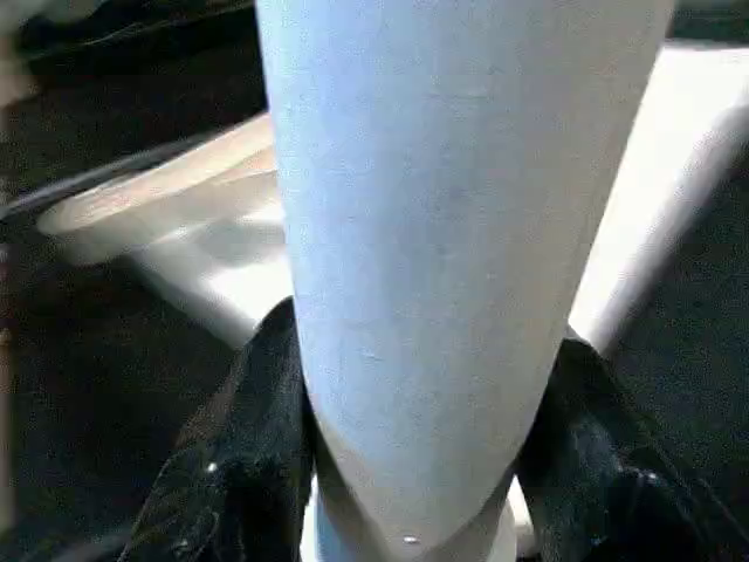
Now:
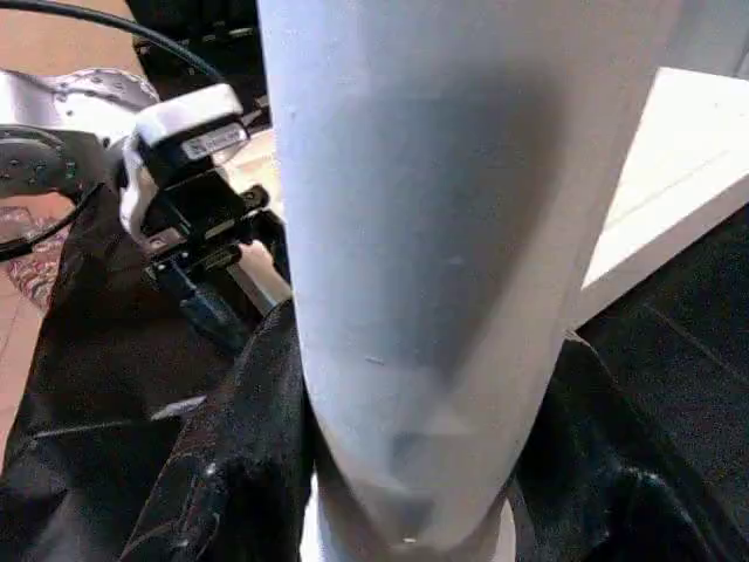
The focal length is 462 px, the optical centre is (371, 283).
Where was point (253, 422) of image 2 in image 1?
on the gripper
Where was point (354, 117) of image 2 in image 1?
moved
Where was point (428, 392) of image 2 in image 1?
moved
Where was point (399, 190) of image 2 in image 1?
moved
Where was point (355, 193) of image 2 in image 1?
moved
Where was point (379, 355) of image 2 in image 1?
moved
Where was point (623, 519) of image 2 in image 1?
on the gripper
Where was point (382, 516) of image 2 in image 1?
moved
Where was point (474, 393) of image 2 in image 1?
moved
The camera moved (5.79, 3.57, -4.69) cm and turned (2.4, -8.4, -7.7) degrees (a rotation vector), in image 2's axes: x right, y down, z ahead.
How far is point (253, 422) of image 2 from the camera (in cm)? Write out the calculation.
Same point in image 1: it moves with the camera, so can't triangulate
Depth by eye ≈ 6.2 cm
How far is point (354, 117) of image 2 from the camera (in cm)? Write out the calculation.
Same point in image 1: it moved, so can't triangulate
Depth by eye ≈ 4.5 cm
